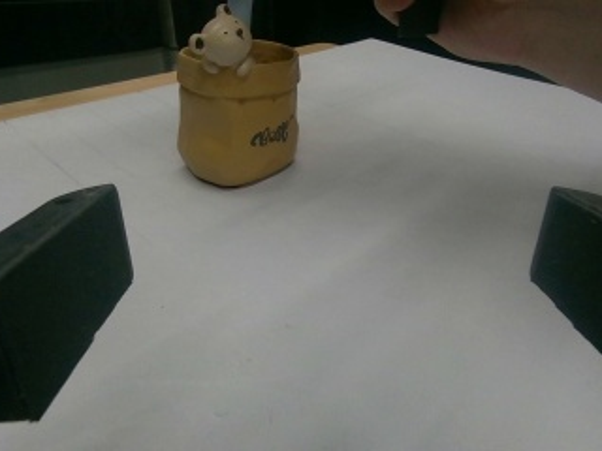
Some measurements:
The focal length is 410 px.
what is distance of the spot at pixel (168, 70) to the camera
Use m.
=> The camera is 1.779m from the spot at pixel (168, 70).
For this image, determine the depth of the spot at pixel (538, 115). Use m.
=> About 0.418m.
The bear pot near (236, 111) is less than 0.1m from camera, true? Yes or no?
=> no
